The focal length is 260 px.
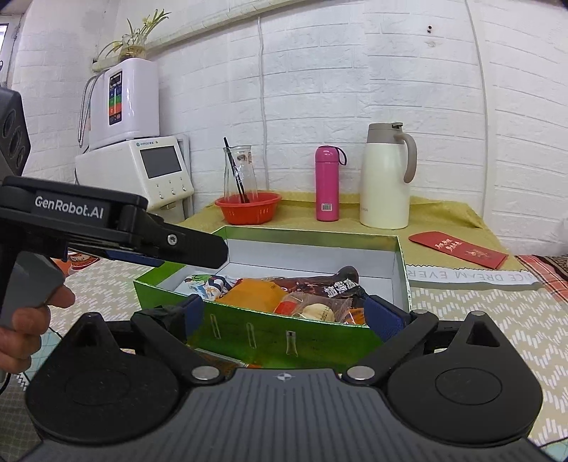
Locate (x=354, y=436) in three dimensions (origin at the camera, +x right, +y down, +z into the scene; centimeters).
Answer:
(1.3, 3.8, 3.7)

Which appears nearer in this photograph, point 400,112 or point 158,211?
point 400,112

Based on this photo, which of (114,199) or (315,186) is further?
(315,186)

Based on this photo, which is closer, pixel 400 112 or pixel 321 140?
pixel 400 112

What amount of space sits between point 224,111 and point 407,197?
2.005 ft

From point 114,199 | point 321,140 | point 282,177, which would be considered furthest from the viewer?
point 282,177

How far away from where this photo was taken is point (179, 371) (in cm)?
5.6

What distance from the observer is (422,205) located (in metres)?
0.657

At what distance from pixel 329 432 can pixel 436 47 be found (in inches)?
33.38

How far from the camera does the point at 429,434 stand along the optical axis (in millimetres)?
33

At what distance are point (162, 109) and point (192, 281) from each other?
2.702 feet

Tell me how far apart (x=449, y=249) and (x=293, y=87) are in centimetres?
59.9

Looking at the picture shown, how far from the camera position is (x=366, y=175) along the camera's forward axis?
62.8 centimetres

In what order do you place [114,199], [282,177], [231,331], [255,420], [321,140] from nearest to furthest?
1. [255,420]
2. [114,199]
3. [231,331]
4. [321,140]
5. [282,177]

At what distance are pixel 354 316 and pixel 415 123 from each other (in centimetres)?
61.4

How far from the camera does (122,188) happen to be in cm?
71.0

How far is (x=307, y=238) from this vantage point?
15.51 inches

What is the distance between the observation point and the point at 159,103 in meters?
0.847

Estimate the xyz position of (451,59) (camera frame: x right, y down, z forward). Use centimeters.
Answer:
(46.9, -48.3, 51.8)

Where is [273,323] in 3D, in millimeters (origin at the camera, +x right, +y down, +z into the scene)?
(-9, 72, 200)

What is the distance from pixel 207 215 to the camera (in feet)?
2.630

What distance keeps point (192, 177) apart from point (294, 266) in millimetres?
643

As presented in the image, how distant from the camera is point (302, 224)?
2.244ft
